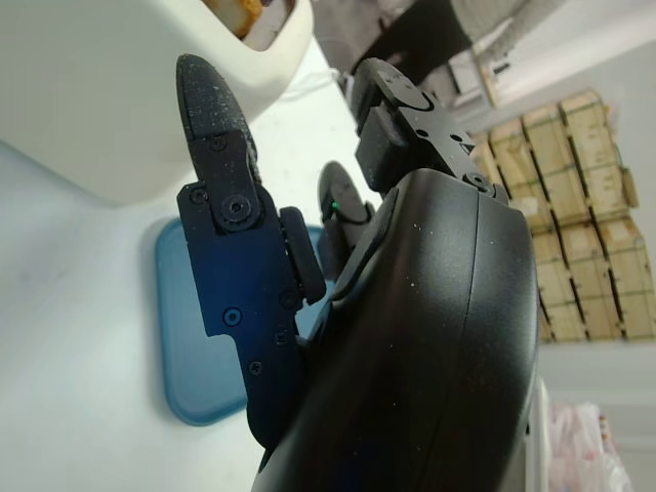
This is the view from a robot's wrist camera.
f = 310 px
The z-distance from the camera to point 264,205 is 3.1 inches.
The depth of point 58,420 is 6.7 inches.
Seen from the camera, point 550,412 lies at a depth of 54.3 inches.
The real-world distance between point 264,205 and point 100,335 is approximately 7.4 inches.
In this image, point 100,335 is behind point 494,271 by roughly 5.1 inches.
Point 94,290 lies at roughly 7.9 inches from the camera.
The depth at point 308,195 is 16.0 inches.
